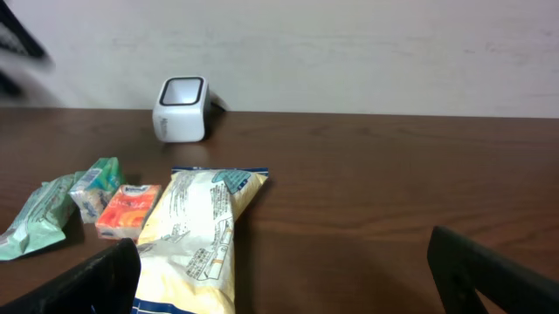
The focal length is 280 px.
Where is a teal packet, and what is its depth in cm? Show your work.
Position in the image: (93, 190)
Endpoints: (79, 209), (117, 160)
Size in pixels = √((117 − 79)² + (209 − 160)²) = 62 px
Physical size ≈ 7.4 cm
Depth = focal length × physical size / size in pixels = 280 × 7.4 / 62 = 33.4 cm
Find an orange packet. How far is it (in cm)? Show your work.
Position in the image: (133, 201)
Endpoints: (112, 238), (139, 186)
Size in pixels = √((139 − 112)² + (238 − 186)²) = 59 px
Physical size ≈ 6.9 cm
Depth = focal length × physical size / size in pixels = 280 × 6.9 / 59 = 32.7 cm
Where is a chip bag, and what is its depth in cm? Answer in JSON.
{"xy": [185, 240], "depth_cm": 26.4}
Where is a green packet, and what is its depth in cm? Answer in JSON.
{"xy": [33, 232], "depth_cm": 29.1}
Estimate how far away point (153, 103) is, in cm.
64.1
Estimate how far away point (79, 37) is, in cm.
58.0
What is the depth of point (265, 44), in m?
0.55
